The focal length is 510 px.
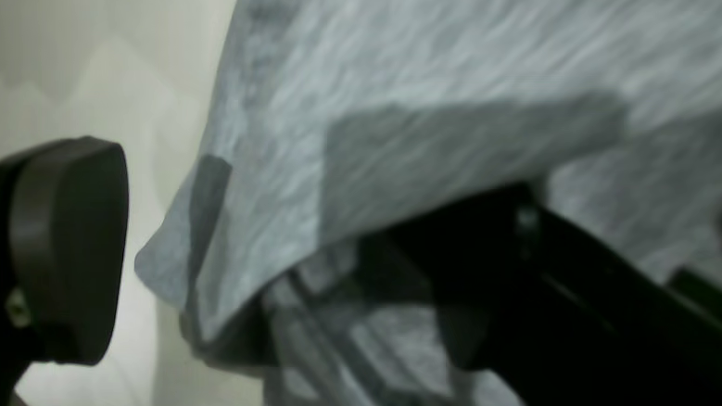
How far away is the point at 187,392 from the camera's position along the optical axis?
227 mm

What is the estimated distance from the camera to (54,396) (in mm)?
260

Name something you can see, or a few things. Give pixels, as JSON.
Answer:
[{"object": "T-shirt", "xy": [471, 50]}]

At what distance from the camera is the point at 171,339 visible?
22.8 centimetres

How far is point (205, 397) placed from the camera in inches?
8.80

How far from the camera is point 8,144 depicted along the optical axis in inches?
9.93
